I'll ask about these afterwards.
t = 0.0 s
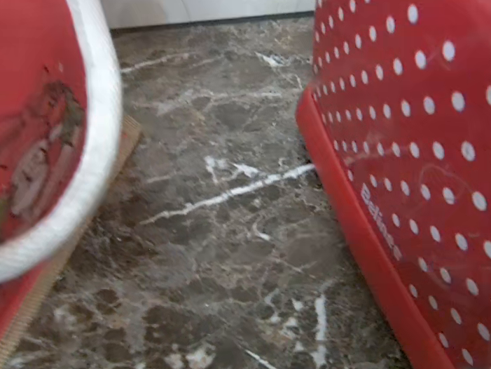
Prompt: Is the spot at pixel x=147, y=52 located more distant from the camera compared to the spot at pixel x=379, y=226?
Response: yes

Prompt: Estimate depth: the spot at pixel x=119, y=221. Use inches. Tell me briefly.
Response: 13 inches, roughly.

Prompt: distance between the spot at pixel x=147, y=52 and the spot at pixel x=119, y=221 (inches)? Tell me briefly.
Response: Straight line: 7 inches.

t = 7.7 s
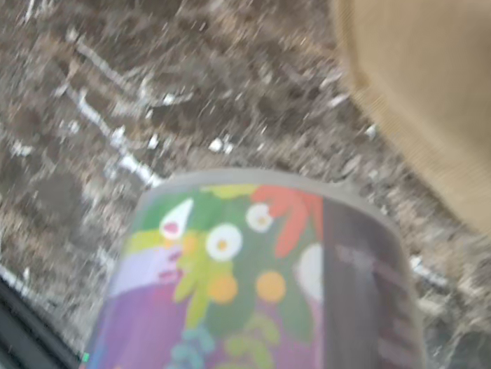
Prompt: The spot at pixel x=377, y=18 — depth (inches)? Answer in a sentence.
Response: Its depth is about 8 inches.

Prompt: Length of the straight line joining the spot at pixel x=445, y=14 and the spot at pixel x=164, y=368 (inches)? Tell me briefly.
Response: 5 inches or so.

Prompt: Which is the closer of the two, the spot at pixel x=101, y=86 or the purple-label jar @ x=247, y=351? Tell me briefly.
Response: Looks like the purple-label jar @ x=247, y=351.

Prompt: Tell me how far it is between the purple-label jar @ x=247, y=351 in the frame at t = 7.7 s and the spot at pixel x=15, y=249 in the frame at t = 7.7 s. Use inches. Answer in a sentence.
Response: The distance is about 19 inches.

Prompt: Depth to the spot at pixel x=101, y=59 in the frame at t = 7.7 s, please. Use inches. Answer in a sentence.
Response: The camera is 18 inches from the spot at pixel x=101, y=59 in the frame at t = 7.7 s.

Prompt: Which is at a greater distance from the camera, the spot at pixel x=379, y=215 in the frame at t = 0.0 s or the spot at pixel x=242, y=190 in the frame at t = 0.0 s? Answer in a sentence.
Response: The farther one is the spot at pixel x=242, y=190 in the frame at t = 0.0 s.

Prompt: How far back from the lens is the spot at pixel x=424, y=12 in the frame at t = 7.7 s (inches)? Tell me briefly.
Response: 6 inches or so.

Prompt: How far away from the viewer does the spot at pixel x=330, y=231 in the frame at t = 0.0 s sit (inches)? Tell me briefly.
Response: Close to 13 inches.

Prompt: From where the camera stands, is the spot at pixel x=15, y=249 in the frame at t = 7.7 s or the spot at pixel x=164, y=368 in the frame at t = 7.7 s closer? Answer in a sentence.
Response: Pretty sure it's the spot at pixel x=164, y=368 in the frame at t = 7.7 s.

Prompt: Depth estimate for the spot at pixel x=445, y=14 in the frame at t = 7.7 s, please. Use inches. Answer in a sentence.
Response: The depth is 6 inches.

